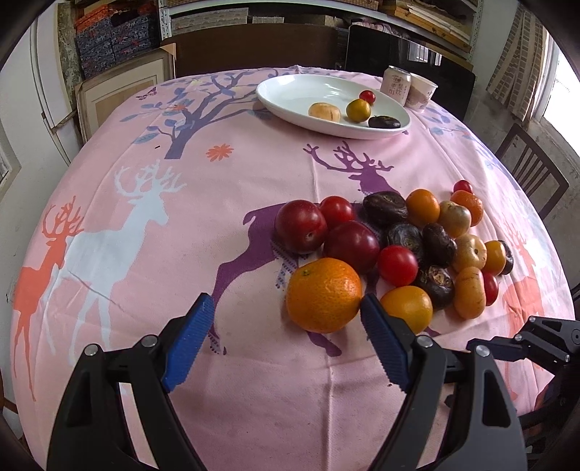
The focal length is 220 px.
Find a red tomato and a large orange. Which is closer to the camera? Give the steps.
Red tomato: pixel (397, 262), depth: about 13.4 cm
Large orange: pixel (325, 290), depth: about 11.2 cm
Depths: 11.2 < 13.4
Closer: large orange
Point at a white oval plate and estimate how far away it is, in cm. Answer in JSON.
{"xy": [289, 97], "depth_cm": 33.5}
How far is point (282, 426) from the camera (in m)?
0.100
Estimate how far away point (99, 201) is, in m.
0.186
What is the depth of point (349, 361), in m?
0.128
